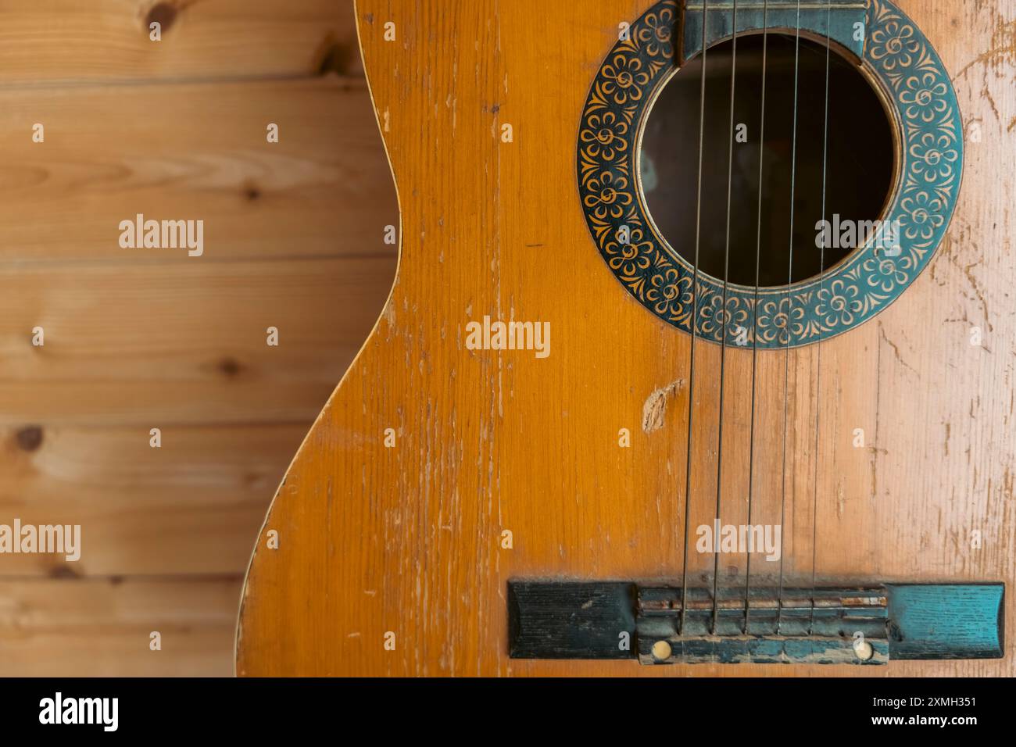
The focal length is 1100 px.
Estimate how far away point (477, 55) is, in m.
0.362
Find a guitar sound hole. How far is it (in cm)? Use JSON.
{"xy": [776, 152], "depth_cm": 40.8}
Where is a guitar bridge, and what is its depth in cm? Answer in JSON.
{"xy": [756, 622], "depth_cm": 36.4}
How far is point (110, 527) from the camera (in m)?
0.475
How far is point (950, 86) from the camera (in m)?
0.361
